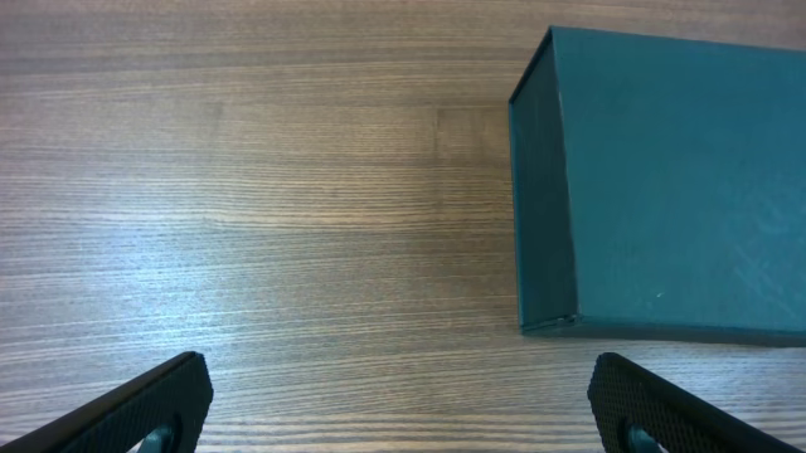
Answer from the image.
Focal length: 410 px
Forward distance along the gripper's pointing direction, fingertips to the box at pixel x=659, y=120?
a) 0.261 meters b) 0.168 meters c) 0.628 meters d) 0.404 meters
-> b
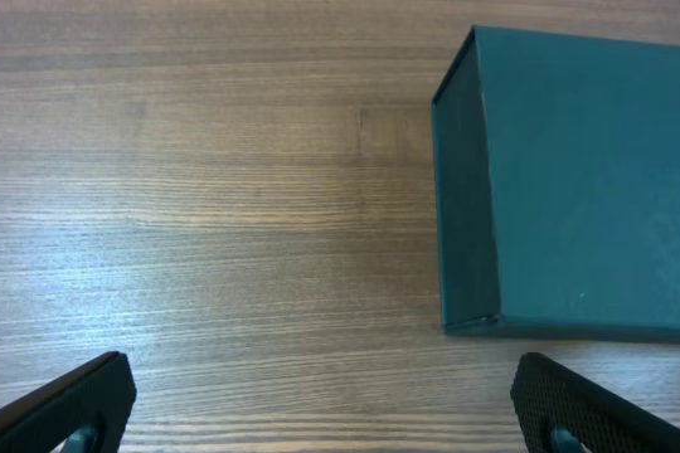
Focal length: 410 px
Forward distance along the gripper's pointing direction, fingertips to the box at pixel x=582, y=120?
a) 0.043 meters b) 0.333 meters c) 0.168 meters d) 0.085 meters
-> c
